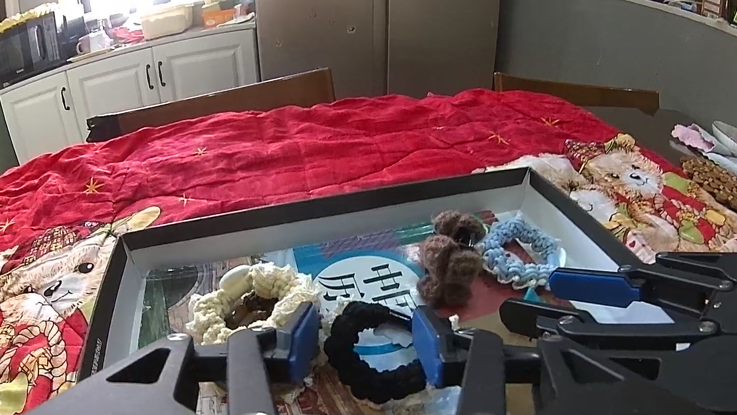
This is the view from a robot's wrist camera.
### Does the width of the brown fuzzy hair clip exceed 2.3 cm?
Yes

### what length is the brown fuzzy hair clip
Report lengths in cm. Tell me briefly.
5.6 cm, roughly.

### distance the light blue scrunchie seen at [498, 262] and the black scrunchie seen at [368, 384]
Report lengths in cm. Tell me briefly.
11.7 cm

### Find which of the black scrunchie seen at [368, 384] and the light blue scrunchie seen at [498, 262] lies farther from the camera. Tell me briefly.
The light blue scrunchie lies farther out.

### What is the distance between the camera and the brown fuzzy hair clip? Report lengths in cm. Tell me briefly.
I'd say 19.8 cm.

